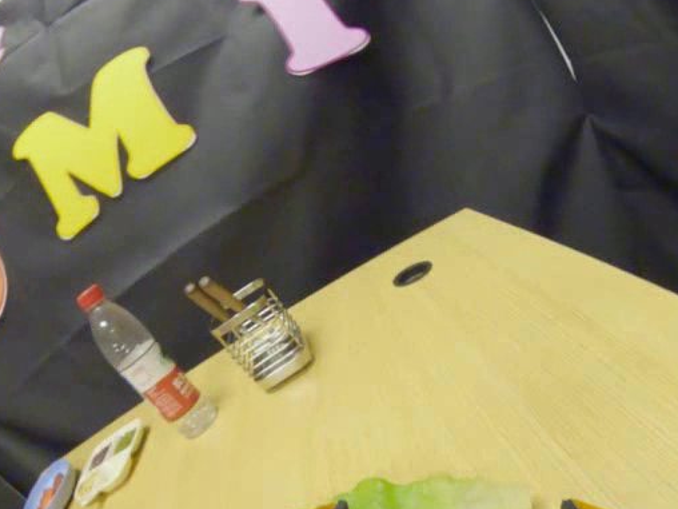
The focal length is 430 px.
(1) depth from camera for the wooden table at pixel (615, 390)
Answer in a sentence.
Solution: The distance between the lens and the wooden table at pixel (615, 390) is 8.3in.
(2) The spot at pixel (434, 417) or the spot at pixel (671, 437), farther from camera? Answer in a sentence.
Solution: As for the spot at pixel (434, 417) and the spot at pixel (671, 437), the farther away is the spot at pixel (434, 417).
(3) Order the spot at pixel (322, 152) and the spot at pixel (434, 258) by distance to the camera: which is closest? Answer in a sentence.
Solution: Comparing the spot at pixel (322, 152) with the spot at pixel (434, 258), the nearer to the camera is the spot at pixel (434, 258).
